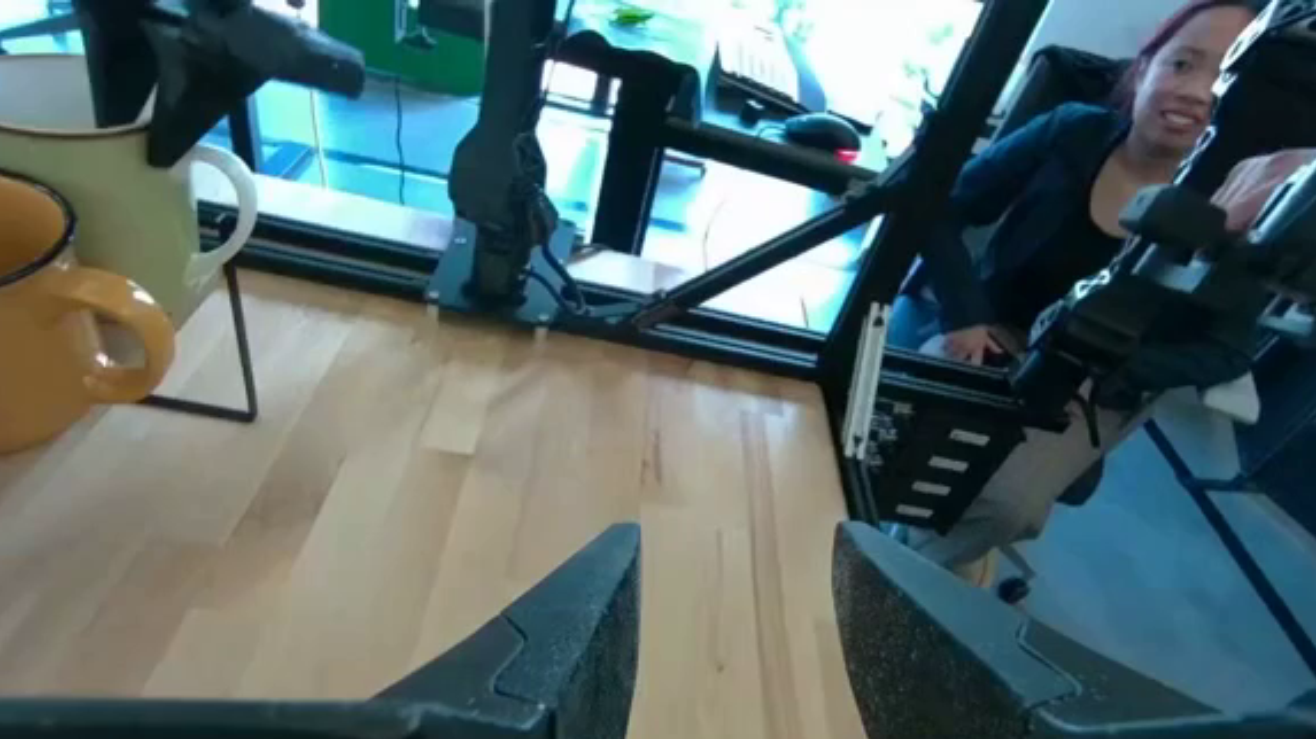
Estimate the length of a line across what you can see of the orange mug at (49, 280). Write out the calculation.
Real size ~ 11.8 cm
Opposite edges: (49, 189), (49, 437)
Size in the image = 437 - 189 = 248 px
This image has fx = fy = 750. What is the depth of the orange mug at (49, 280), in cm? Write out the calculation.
Distance = focal length * real size / size in the image = 750 * 11.8 / 248 = 35.7 cm
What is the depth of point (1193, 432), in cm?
266.1
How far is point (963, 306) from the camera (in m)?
1.459
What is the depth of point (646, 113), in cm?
108.3
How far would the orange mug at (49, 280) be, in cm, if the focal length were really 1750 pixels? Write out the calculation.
Distance = focal length * real size / size in the image = 1750 * 11.8 / 248 = 83.3 cm
